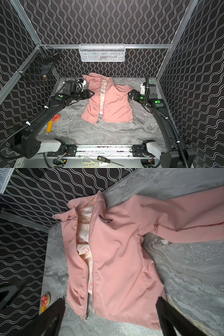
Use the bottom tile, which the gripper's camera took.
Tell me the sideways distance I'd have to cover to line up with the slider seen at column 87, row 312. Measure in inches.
left by 3.9

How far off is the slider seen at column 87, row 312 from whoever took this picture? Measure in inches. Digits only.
16.2

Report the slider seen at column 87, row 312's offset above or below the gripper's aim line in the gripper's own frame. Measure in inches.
down by 12.8

